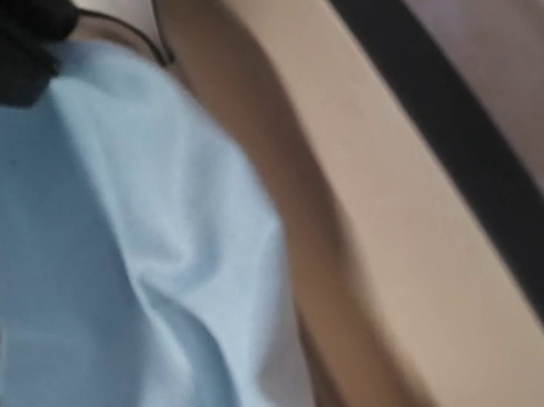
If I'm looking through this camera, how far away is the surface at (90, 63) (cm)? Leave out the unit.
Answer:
11.4
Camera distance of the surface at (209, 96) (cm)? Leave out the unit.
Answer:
14.2
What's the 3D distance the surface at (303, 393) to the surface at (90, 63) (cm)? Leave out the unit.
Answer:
7.2
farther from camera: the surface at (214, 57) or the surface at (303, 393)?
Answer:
surface at (214, 57)
